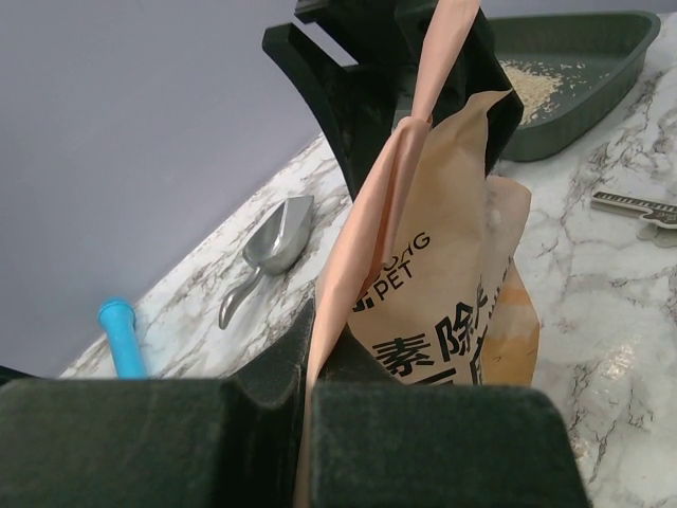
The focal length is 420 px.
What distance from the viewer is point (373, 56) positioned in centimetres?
21.5

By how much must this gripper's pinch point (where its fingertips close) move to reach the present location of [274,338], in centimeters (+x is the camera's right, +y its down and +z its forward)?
(-7.2, 7.4, 33.7)

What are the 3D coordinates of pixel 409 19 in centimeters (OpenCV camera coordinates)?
(2.6, -9.1, 15.7)

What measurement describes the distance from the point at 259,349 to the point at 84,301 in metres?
0.341

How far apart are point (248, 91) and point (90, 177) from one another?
287mm

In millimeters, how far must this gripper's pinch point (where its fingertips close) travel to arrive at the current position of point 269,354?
54

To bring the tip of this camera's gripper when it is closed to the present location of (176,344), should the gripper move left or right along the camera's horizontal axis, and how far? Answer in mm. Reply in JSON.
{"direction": "left", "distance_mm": 217}

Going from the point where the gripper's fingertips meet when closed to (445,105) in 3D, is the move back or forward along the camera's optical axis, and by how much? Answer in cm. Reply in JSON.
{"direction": "forward", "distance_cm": 3.4}

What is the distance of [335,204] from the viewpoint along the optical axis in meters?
0.618

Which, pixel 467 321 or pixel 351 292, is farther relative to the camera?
pixel 467 321

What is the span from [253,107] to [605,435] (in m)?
0.674

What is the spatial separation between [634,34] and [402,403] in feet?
2.210

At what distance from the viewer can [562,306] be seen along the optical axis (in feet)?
1.190

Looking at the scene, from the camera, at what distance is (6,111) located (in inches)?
20.38

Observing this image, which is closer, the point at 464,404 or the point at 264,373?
the point at 464,404

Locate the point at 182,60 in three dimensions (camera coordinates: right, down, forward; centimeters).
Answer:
(-24.3, -30.3, 62.8)

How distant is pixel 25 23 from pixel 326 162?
43.8 cm

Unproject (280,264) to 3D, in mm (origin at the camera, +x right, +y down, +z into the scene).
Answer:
(-79, 6, 544)

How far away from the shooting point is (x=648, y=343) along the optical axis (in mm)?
313

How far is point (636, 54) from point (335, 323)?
21.35 inches

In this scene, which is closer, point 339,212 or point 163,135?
point 339,212

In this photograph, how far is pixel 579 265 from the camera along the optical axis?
1.255ft

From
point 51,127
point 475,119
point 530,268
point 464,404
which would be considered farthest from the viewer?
point 51,127

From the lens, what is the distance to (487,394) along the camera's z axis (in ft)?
0.110

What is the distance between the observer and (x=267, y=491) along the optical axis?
5.8 cm

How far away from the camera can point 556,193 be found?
451 millimetres

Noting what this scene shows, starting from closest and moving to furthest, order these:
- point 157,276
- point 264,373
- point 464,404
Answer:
point 464,404
point 264,373
point 157,276
